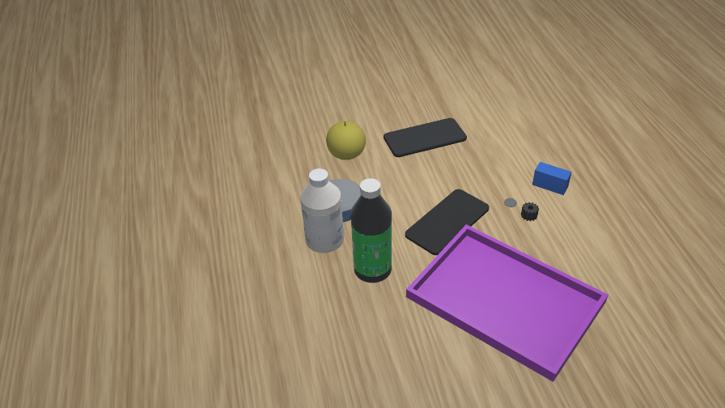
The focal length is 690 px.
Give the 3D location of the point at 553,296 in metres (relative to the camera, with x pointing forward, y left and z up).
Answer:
(1.086, -0.300, -0.145)

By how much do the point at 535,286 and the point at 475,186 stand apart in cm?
25.1

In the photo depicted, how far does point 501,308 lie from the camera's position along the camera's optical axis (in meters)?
1.072

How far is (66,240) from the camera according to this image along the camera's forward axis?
1.212 m

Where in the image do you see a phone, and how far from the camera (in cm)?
[424,137], 137.7 cm

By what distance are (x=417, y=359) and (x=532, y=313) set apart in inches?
7.70

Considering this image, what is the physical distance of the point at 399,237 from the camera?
3.912ft

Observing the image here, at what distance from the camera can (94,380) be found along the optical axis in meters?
1.005

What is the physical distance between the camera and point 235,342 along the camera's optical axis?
3.428ft

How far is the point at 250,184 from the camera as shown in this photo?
130.4 cm

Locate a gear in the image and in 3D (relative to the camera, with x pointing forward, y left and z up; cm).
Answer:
(529, 211), at (120.0, -28.9, -1.3)

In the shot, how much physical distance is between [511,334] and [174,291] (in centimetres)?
53.7

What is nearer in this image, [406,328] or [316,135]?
[406,328]

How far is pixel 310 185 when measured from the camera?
1.103 meters

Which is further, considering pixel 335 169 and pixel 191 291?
pixel 335 169

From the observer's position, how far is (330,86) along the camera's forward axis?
1531 mm

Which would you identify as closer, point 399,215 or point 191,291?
point 191,291

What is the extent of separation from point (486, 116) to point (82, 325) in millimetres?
862

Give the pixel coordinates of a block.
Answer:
(551, 178)

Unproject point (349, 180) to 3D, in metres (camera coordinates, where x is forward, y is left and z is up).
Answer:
(1.249, 0.023, 0.042)
